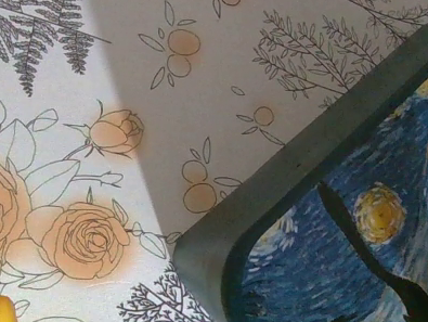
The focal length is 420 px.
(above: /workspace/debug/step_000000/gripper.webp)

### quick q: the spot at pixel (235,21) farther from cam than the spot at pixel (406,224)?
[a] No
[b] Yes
b

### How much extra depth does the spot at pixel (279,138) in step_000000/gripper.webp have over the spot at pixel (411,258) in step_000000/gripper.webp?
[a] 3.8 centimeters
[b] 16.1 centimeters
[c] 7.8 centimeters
c

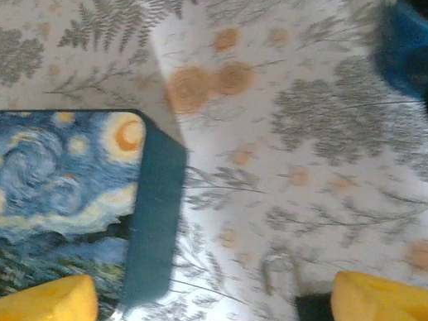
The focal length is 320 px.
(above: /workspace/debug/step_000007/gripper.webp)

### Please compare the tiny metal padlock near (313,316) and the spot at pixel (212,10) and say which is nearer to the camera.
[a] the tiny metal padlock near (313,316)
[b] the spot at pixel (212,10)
a

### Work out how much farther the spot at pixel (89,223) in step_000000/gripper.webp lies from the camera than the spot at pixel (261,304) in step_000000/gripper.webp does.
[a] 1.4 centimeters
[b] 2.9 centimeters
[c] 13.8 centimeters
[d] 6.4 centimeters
d

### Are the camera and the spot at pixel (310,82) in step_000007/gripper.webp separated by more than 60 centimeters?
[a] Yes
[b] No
b

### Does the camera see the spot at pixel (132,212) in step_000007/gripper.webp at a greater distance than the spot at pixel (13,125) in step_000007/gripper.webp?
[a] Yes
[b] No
b

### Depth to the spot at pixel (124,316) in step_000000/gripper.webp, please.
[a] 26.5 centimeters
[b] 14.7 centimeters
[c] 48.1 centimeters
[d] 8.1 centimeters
b

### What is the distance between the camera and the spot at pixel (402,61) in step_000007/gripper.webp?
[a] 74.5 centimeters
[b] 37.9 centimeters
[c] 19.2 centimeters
c

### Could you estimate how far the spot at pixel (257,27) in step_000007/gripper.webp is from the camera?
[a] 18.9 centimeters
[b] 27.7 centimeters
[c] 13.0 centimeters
b

